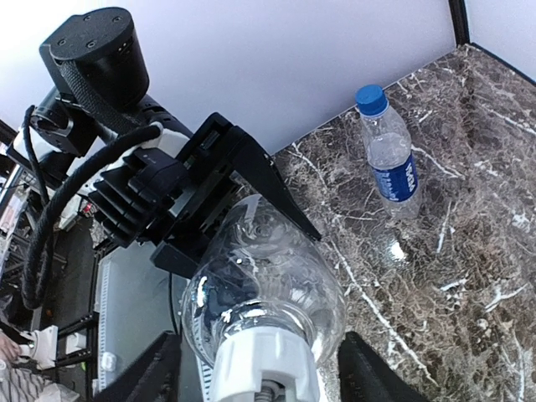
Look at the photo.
If the image were wrongly displayed as its mirror image, which way would one look from the bottle at (x=386, y=134) to find the white cap at (x=263, y=353), left or right? Answer in JSON.
Answer: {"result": "right"}
With y growing downward, would a filter keeping objects whose y is smaller than the y of the blue cap at (x=371, y=100) keep the white cap at (x=263, y=353)? Answer in JSON.
Answer: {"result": "no"}
If a laser pointer's dot moved from the white cap at (x=263, y=353) to the blue cap at (x=371, y=100) on a screen displaying this picture, would it travel left or right? Answer in JSON.
Answer: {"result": "right"}
Suppose the blue cap at (x=371, y=100) was the goal and the gripper had been traveling to the right as the camera sees it. Has it overshot or stopped short? Answer in JSON.
Answer: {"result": "stopped short"}
Which side edge, left or right, would the bottle at (x=386, y=134) leave the frame through if it took the longest horizontal path out? Answer in JSON.
Answer: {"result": "left"}
If the two objects were actually the same size, which would look smaller in the image, the white cap at (x=263, y=353) or the blue cap at (x=371, y=100)? Answer in JSON.
Answer: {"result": "the blue cap"}
